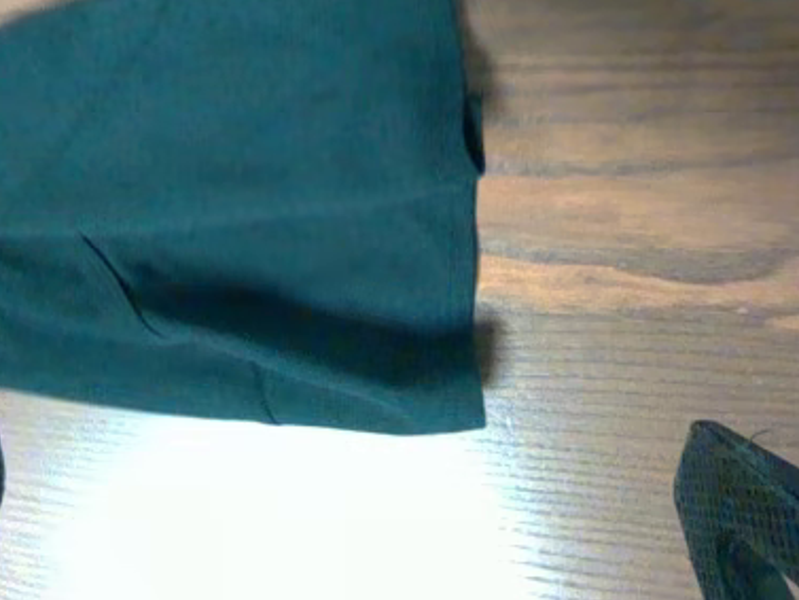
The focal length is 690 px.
**Question:** Quick one: depth of the dark cloth @ 121,204 (cm)? Reply in plain English.
**Answer:** The depth at the dark cloth @ 121,204 is 25.8 cm.

**Question:** Does the dark cloth @ 121,204 appear on the left or right relative to the tool tip? Reply in plain English.
**Answer:** With the gripper as reference, the dark cloth @ 121,204 sits to the left.

